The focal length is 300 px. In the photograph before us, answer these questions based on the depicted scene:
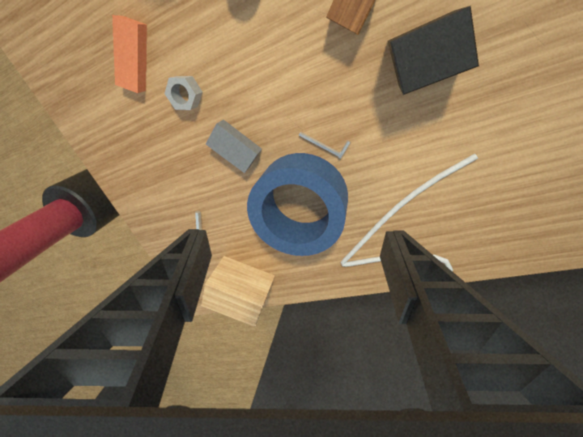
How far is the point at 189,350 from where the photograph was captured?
1997 mm

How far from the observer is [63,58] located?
0.354 m

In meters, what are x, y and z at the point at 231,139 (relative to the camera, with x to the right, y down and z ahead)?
(-0.067, -0.088, 0.338)

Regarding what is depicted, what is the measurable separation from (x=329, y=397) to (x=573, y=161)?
0.567 m

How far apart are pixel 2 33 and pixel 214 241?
0.348m

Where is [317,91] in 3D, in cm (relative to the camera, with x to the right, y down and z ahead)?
(2.6, -13.0, 31.1)

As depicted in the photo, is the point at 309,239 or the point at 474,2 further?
the point at 309,239

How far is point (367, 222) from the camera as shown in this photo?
14.76 inches

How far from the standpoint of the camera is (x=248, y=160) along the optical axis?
346 millimetres

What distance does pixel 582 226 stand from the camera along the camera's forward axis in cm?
32.0

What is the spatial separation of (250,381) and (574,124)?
217.4cm

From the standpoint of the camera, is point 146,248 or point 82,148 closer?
point 82,148

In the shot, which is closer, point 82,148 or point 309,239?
point 309,239

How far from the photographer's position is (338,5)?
246 millimetres

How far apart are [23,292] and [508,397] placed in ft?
8.972

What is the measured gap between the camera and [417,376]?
589mm

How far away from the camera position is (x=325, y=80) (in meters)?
0.304
